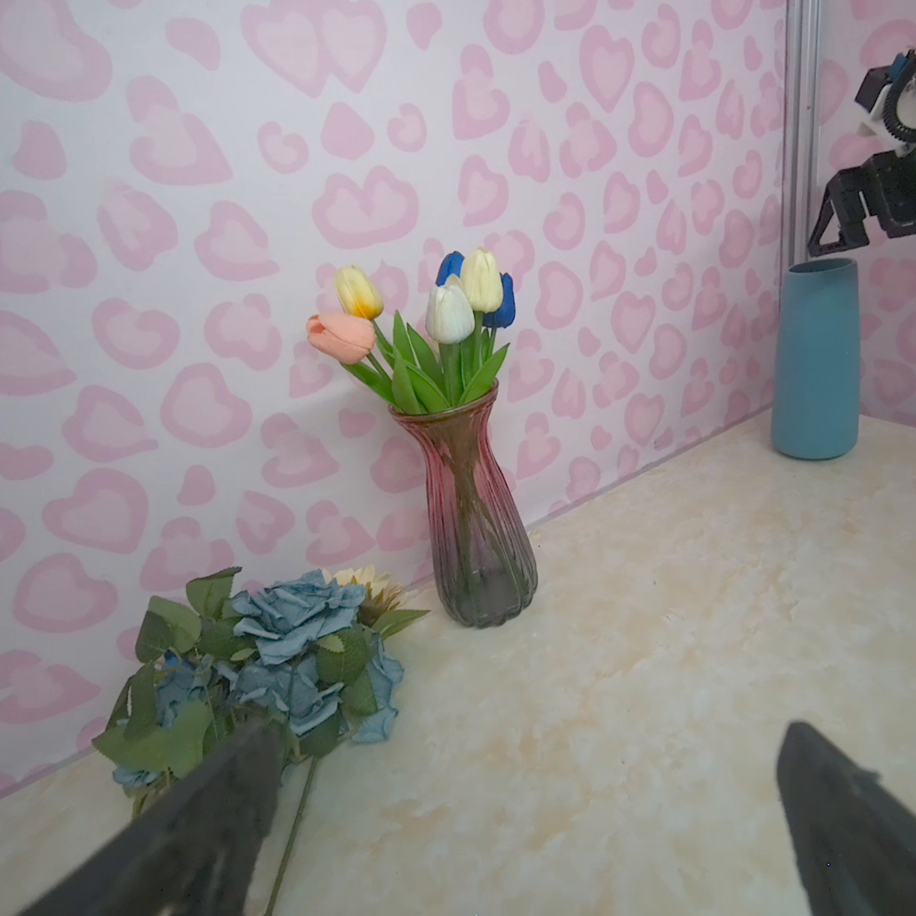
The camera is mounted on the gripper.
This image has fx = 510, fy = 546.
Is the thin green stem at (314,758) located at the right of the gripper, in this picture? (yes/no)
no

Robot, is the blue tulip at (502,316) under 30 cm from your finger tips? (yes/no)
no

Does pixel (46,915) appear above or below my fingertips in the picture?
below

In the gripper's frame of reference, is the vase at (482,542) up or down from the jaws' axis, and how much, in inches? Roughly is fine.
down: 8 in

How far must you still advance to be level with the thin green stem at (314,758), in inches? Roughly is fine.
8 in

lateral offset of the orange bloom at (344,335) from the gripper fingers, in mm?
left: 121 mm

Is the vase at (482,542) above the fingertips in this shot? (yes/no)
yes

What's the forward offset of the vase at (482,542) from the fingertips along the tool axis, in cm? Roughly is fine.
34 cm

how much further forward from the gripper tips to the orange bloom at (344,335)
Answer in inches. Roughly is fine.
12 in

